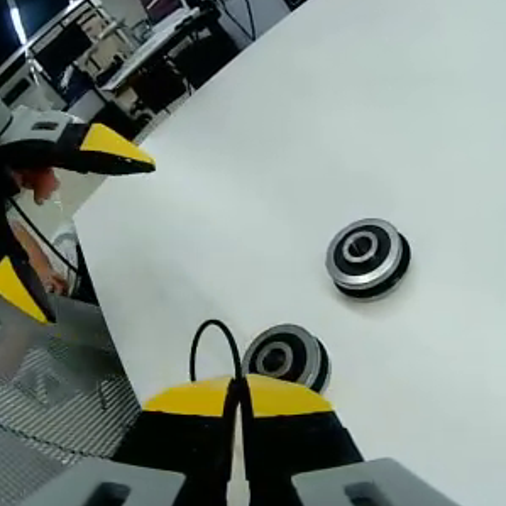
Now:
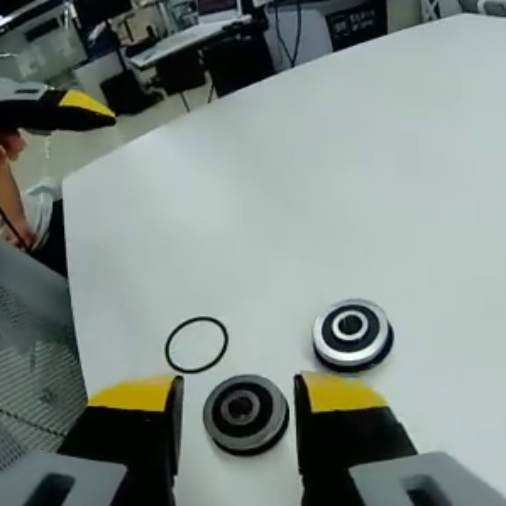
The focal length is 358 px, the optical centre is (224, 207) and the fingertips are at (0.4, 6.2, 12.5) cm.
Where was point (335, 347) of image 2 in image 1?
[351, 272]
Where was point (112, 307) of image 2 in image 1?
[145, 311]
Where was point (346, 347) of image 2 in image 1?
[361, 269]
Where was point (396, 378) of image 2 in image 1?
[424, 286]
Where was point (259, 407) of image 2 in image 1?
[292, 355]
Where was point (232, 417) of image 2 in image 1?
[268, 371]
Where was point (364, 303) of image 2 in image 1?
[369, 222]
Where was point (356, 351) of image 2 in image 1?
[372, 270]
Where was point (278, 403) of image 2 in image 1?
[311, 348]
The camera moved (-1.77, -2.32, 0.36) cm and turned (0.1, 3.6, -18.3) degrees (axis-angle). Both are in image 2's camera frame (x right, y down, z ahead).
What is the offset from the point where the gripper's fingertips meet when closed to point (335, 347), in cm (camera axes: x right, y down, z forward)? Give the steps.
Same point in image 1: (351, 272)
Lens distortion: too large to triangulate
Estimated depth ≈ 16.9 cm
Right of the camera ≈ 5.8 cm
Down from the camera ≈ 7.3 cm
Offset = (right, down, depth) - fingertips = (5.8, 7.3, 16.9) - (0.4, 6.2, 12.5) = (5.4, 1.1, 4.4) cm
Between the fingers? no
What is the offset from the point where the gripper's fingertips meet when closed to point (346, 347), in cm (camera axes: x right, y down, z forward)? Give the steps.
Same point in image 1: (361, 269)
Lens distortion: too large to triangulate
Estimated depth ≈ 16.7 cm
Right of the camera ≈ 6.3 cm
Down from the camera ≈ 7.2 cm
Offset = (right, down, depth) - fingertips = (6.3, 7.2, 16.7) - (0.4, 6.2, 12.5) = (5.9, 1.0, 4.2) cm
Between the fingers? no
